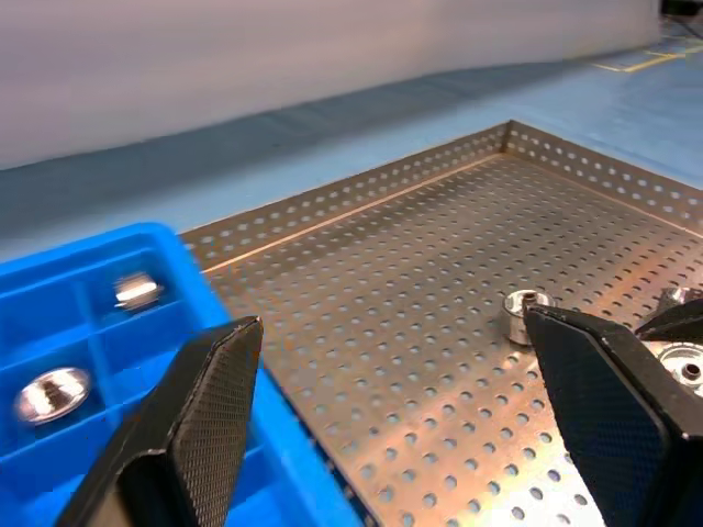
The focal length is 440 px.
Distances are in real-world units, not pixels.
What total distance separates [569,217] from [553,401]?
0.372 metres

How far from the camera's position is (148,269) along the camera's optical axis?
287 mm

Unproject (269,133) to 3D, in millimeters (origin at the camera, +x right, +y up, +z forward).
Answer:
(-106, 171, 561)

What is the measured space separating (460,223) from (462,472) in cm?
23.4

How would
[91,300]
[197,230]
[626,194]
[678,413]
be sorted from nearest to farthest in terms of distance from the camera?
[678,413], [91,300], [197,230], [626,194]

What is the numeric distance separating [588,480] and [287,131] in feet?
1.808

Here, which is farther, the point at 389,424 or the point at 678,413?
the point at 389,424

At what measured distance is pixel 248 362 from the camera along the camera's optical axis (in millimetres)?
95

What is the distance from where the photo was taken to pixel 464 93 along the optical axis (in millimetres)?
702

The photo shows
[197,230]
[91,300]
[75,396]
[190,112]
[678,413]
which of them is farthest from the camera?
[190,112]

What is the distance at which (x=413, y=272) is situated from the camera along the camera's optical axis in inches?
13.55

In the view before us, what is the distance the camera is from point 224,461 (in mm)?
77

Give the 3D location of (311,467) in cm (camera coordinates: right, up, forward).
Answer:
(-1.6, -7.8, 16.7)

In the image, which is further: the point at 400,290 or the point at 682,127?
the point at 682,127

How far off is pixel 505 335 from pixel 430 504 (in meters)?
0.126

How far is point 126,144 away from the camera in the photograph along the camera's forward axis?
52.9cm

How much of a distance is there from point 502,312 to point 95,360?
253 mm

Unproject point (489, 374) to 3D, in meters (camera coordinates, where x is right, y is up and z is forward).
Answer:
(0.085, -0.068, 0.269)

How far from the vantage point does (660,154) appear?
55.4 centimetres

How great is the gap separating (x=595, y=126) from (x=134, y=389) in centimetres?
65.5

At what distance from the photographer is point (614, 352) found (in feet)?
0.240

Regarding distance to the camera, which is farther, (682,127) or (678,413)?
(682,127)

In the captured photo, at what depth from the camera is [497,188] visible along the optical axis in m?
0.451
